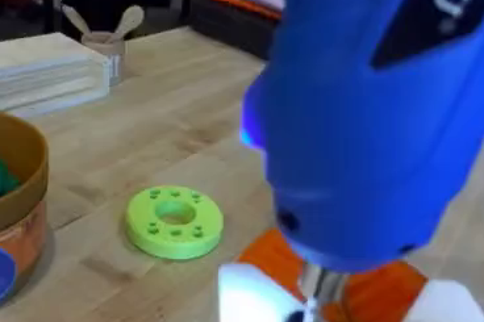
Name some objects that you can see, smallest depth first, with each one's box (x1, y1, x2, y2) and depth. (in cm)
1. green plastic ring: [126, 185, 224, 260], 44.2 cm
2. wooden spoon: [62, 4, 91, 35], 63.7 cm
3. wooden spoon: [107, 5, 145, 43], 67.1 cm

